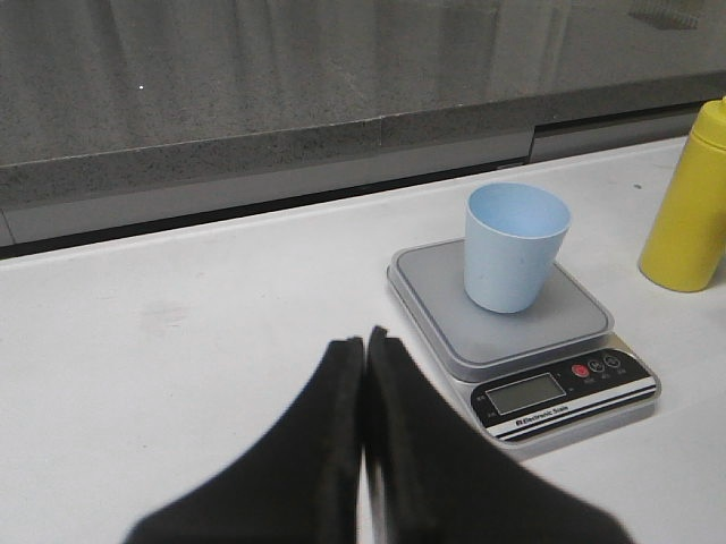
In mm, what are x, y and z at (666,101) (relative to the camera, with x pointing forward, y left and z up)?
(733, -395, 190)

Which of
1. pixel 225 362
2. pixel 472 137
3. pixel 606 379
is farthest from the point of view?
pixel 472 137

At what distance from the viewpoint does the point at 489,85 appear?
67.4cm

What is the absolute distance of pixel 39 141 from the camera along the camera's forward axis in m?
0.521

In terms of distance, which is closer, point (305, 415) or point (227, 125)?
point (305, 415)

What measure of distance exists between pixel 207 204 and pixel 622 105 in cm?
52.5

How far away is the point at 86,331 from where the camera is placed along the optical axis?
0.461 m

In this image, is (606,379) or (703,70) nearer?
(606,379)

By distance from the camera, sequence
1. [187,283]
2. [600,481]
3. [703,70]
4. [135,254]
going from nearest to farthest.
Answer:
[600,481] < [187,283] < [135,254] < [703,70]

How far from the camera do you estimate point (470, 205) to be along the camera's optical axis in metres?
0.414

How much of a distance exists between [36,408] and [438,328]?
295mm

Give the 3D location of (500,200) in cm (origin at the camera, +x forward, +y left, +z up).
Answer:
(43.7, -10.7, 3.7)

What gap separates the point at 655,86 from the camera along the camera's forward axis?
712 mm

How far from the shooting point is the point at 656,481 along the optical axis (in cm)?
36.6

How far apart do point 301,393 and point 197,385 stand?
1.157ft

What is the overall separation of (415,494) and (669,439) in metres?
0.402

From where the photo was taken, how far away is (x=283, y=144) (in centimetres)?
56.3

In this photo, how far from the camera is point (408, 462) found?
7.1 cm

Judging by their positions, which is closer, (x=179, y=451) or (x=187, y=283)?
(x=179, y=451)

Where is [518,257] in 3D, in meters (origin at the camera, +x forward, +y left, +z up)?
(0.394, -0.110, -0.008)

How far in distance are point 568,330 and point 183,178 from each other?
0.378 meters

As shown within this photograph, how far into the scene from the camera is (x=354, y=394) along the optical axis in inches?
3.83

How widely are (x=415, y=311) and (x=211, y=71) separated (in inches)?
16.50
